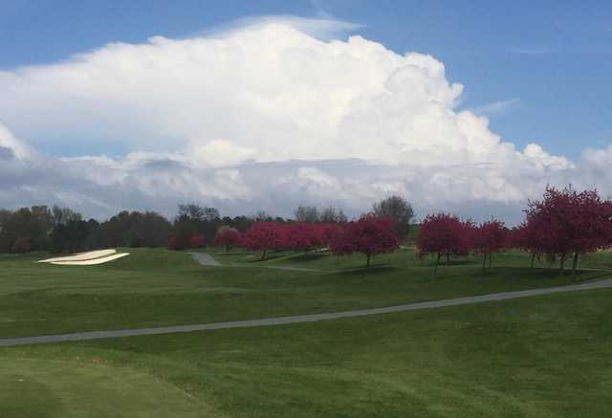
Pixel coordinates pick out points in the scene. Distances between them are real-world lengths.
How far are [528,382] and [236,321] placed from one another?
52.3ft

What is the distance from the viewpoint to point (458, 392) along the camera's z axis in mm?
17766

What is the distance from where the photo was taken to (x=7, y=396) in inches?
481

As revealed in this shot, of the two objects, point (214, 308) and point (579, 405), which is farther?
point (214, 308)

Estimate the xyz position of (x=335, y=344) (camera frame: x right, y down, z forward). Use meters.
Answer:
(1.15, 5.36, 26.95)

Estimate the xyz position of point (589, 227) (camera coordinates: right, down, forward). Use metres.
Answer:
(19.18, 1.23, 46.19)

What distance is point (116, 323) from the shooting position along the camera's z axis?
33188 millimetres

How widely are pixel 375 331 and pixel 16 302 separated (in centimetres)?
2491

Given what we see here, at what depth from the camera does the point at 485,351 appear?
25672 millimetres

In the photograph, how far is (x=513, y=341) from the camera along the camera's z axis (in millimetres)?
26844

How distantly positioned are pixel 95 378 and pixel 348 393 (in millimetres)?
5665

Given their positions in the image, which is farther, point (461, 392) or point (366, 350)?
point (366, 350)

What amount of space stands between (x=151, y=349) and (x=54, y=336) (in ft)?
20.4

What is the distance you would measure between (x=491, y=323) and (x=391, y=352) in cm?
630

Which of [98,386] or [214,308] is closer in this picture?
[98,386]

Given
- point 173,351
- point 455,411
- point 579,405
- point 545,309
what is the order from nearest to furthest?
point 455,411 < point 579,405 < point 173,351 < point 545,309

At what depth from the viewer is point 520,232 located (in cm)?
5175

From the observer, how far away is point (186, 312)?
3797 cm

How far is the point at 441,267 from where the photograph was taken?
221 ft

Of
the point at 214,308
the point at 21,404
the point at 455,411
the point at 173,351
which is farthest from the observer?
the point at 214,308

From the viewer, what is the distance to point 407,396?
16109 mm

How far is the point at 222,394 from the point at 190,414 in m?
2.12

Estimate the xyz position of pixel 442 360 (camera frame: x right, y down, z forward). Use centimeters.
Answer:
(486, 538, 2433)
